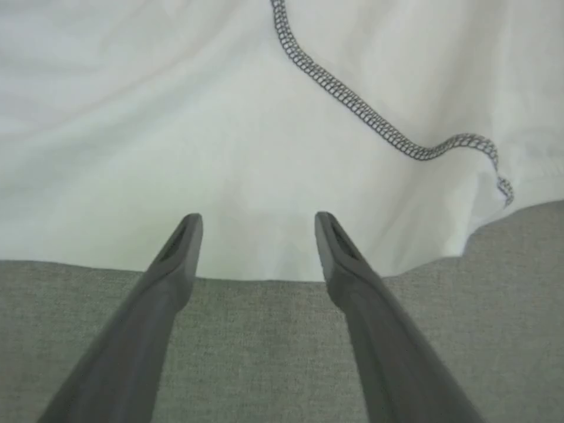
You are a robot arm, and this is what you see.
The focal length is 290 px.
camera depth of the spot at (x=260, y=113):
13.3 cm
the spot at (x=0, y=16) ↔ the spot at (x=389, y=122) distance:
18.7 cm
distance camera to the spot at (x=389, y=122):
14.6 cm
the spot at (x=174, y=355) depth estimate:
11.7 cm
the spot at (x=550, y=257) or the spot at (x=63, y=256) in front:
the spot at (x=63, y=256)
sensor-to-spot at (x=302, y=145) distance:
13.6 cm
the spot at (x=0, y=16) observed depth:
10.6 cm
